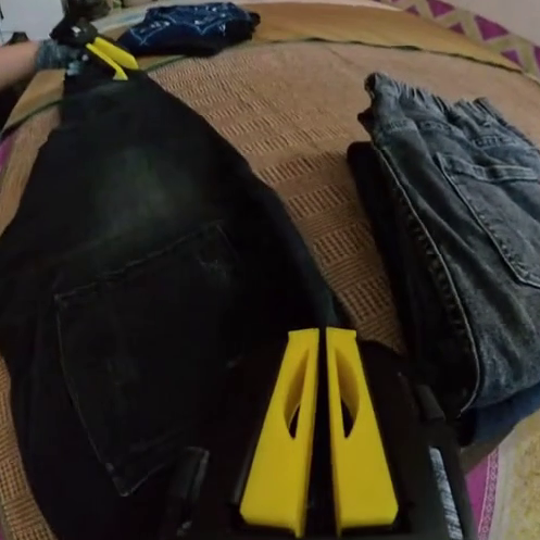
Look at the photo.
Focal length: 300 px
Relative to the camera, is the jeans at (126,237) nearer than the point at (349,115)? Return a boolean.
True
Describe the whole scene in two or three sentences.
A black denim garment with a large pocket lies across a brown textured cover, and a second yellow-tipped gripper is at its far end beside a gloved hand. A stack of folded clothes with faded grey jeans on top sits on the right, and a folded navy item with a light pattern lies at the back. The yellow jaws of the near gripper are at the bottom of the view.
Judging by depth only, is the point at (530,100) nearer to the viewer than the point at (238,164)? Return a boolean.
False
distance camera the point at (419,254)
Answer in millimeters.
267
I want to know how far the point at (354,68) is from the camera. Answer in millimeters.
723
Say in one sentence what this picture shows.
A black denim garment is spread out on a brown woven cover, with folded clothes nearby and yellow-tipped grippers in view.
